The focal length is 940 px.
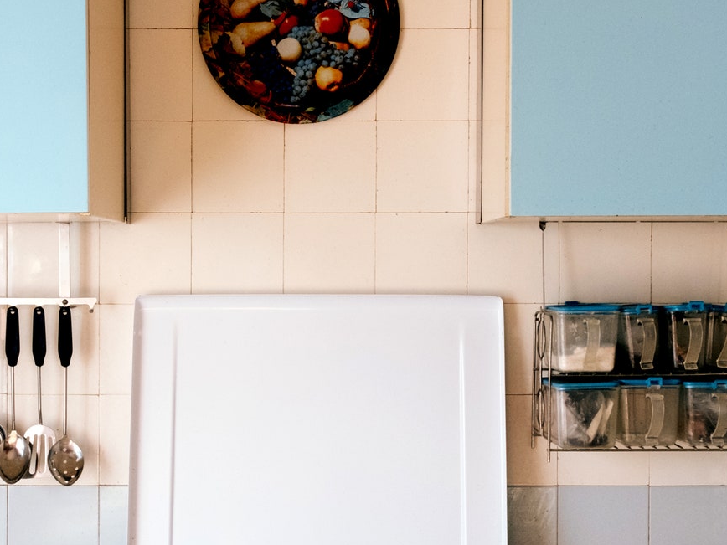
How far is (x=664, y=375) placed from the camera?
1711 millimetres

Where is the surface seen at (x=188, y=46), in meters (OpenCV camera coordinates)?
(-0.34, -0.43, 1.83)

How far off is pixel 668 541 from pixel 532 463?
312mm

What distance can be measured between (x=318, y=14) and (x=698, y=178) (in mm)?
759

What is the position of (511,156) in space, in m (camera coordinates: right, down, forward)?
(0.23, -0.18, 1.53)

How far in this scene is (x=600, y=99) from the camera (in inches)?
60.5

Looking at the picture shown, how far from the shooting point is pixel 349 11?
6.01 ft

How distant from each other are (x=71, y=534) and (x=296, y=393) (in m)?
0.53

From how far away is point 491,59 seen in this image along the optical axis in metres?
1.77

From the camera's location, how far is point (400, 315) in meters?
1.79

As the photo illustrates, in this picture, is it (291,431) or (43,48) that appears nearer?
(43,48)

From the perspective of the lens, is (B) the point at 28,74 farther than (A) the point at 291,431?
No

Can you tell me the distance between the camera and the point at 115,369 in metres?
1.80

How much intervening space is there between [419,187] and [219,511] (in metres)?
0.73

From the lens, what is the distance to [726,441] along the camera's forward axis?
1.72 meters

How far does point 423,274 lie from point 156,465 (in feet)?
2.07

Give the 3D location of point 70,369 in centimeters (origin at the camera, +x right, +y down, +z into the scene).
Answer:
(-58, 19, 180)

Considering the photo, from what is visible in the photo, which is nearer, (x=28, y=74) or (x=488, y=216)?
(x=28, y=74)

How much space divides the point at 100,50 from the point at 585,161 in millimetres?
827

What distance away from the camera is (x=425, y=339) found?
179 centimetres

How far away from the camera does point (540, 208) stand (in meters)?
1.53
